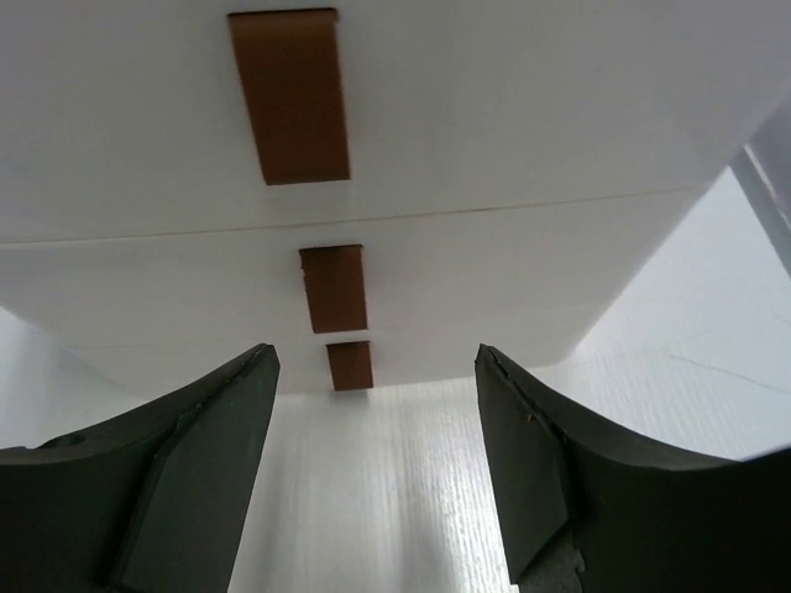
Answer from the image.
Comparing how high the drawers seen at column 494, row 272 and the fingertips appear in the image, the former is higher.
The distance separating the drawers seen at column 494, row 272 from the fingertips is 0.06 m.
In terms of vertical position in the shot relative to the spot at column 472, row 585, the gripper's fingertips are further up.
